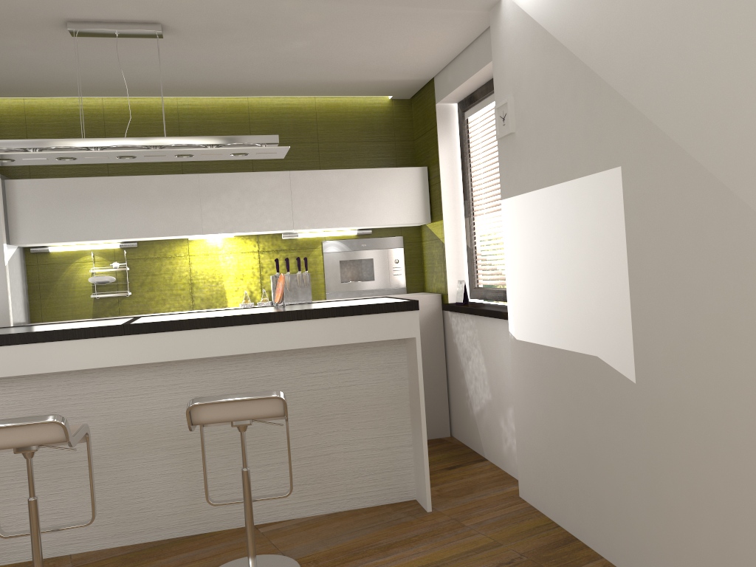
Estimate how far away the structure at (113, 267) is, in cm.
474.4
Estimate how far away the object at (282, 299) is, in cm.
378.6
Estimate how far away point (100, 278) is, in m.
4.676
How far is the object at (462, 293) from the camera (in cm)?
461.3
